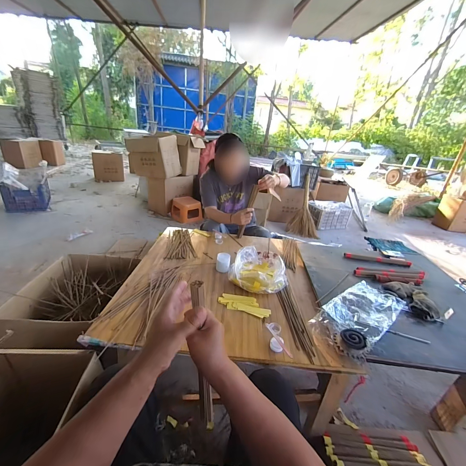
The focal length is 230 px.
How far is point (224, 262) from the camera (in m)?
0.934
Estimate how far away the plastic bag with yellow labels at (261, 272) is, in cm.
92.2
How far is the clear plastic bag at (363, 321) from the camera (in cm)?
76.3
